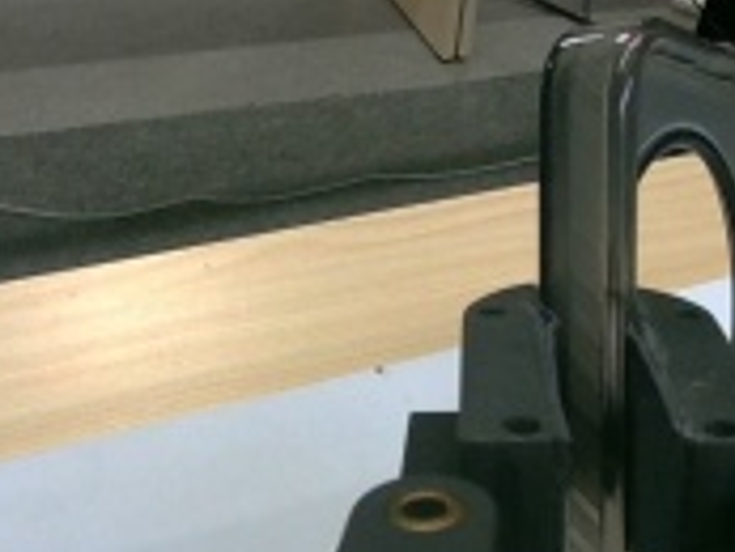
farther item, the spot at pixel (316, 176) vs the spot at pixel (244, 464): The spot at pixel (316, 176).
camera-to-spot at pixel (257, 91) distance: 1.69 m.
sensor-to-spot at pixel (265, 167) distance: 1.52 m.
